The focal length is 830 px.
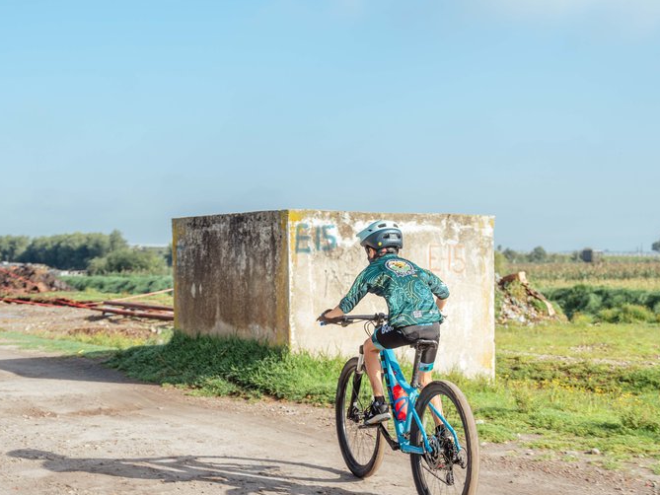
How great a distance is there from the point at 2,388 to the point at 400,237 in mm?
7260

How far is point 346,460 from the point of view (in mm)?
6471

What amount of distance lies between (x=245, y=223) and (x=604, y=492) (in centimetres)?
718

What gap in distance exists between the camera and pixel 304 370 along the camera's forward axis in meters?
10.7

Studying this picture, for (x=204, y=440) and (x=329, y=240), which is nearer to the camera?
(x=204, y=440)

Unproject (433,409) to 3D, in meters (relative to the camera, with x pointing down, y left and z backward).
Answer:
(1.05, -0.67, -5.28)

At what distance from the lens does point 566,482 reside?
616 centimetres

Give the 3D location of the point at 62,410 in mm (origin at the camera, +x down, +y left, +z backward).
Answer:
(1837, 2999, -9421)

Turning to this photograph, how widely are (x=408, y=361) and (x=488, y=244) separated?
2.41m

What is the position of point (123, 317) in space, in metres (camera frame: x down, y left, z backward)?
(2.24, 6.62, -26.91)

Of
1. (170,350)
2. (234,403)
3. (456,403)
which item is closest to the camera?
(456,403)

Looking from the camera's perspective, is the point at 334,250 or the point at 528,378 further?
the point at 528,378

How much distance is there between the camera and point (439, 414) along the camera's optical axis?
5190 millimetres

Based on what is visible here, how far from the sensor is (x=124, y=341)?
18.9m

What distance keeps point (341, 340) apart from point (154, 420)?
3.33 metres

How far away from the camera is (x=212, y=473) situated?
21.3 ft

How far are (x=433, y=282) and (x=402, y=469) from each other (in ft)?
5.75

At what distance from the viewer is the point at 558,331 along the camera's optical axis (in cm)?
2532

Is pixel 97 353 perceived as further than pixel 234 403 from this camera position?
Yes

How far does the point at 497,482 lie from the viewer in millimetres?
6185

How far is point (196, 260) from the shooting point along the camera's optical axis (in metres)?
13.2

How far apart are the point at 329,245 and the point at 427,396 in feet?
20.1

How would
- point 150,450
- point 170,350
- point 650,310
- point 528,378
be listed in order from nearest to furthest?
1. point 150,450
2. point 170,350
3. point 528,378
4. point 650,310
